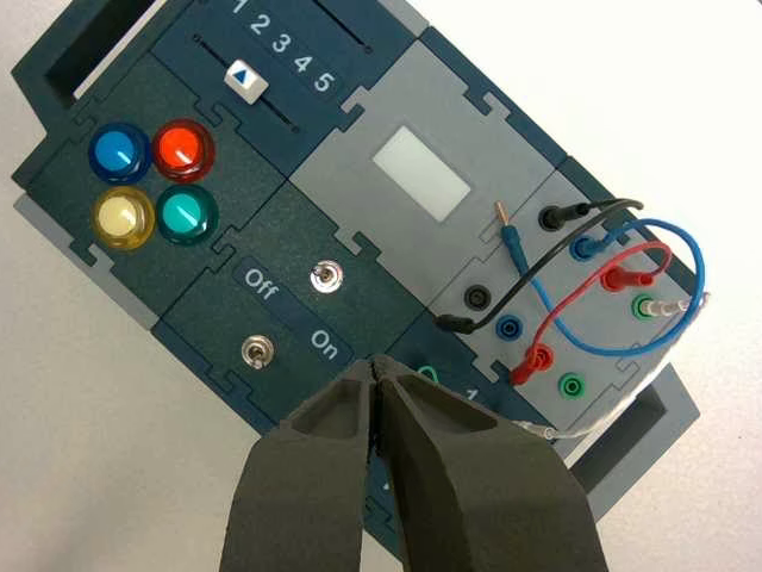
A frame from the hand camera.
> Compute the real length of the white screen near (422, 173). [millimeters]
about 49 mm
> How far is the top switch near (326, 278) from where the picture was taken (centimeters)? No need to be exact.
about 26 cm
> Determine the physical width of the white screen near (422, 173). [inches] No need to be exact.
about 1 in
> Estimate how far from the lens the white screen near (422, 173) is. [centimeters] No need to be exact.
about 26 cm
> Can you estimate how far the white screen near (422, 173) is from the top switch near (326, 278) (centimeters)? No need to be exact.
about 7 cm
